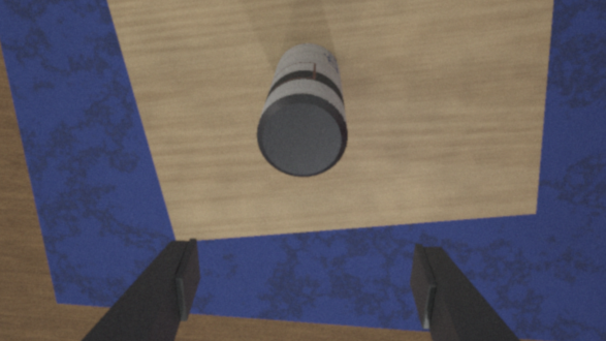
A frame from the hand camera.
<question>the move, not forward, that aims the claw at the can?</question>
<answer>The move is 0.2 cm to the left and 1.3 cm up.</answer>
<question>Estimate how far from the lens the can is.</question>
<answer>The depth is 25.0 cm.</answer>
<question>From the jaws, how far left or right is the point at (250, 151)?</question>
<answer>Best guess: 5.2 cm to the left.</answer>
